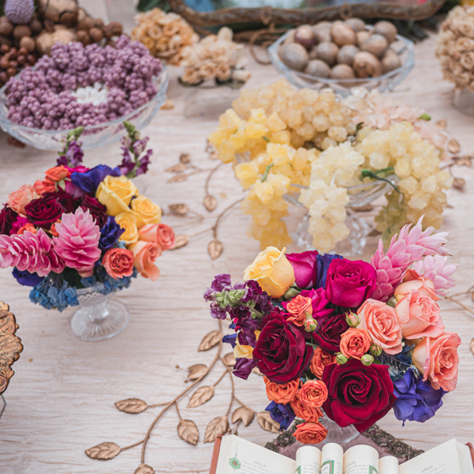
Which is farther away in this picture, the flower bouquet at (344,334) or the glass bowl of nuts at (343,56)? Use a full sentence.
Answer:
Comparing the glass bowl of nuts at (343,56) and the flower bouquet at (344,334), the more distant object is the glass bowl of nuts.
